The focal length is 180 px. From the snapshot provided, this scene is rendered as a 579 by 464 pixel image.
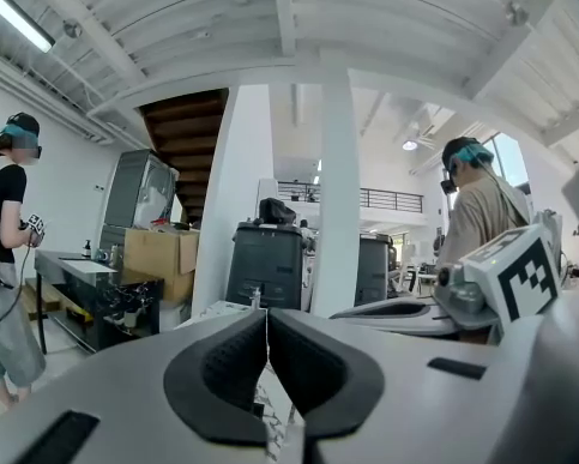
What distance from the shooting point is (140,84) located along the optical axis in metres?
1.178

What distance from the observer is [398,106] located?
402.7 cm

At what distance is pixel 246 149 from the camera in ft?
6.075

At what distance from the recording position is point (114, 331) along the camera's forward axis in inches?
34.88

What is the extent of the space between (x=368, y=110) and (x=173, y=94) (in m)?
5.163

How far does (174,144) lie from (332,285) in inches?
104.19

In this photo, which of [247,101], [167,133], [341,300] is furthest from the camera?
[167,133]

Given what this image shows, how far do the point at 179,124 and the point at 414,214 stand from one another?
8.021 metres

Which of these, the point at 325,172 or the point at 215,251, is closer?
the point at 325,172

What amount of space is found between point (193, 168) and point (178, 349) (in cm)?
293.3

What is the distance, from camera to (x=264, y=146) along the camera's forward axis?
2809 millimetres

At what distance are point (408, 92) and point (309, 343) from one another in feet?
7.087

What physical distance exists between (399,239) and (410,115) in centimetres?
455.1

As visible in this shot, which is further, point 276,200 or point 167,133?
point 167,133

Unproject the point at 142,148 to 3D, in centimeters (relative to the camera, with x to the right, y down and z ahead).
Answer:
(-240.3, -139.3, 221.7)

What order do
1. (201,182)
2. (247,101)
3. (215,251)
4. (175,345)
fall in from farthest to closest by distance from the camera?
(201,182) > (247,101) > (215,251) > (175,345)

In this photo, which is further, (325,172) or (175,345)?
(325,172)

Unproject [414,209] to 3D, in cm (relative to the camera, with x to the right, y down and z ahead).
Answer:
(505.2, -87.2, 663.4)

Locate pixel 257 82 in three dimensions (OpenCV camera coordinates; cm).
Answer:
(-26.4, -138.9, 134.7)

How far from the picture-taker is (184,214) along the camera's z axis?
3.070 meters

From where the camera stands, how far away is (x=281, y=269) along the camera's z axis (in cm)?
129.4

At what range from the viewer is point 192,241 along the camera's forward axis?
3.840ft

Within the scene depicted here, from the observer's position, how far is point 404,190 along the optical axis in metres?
6.490
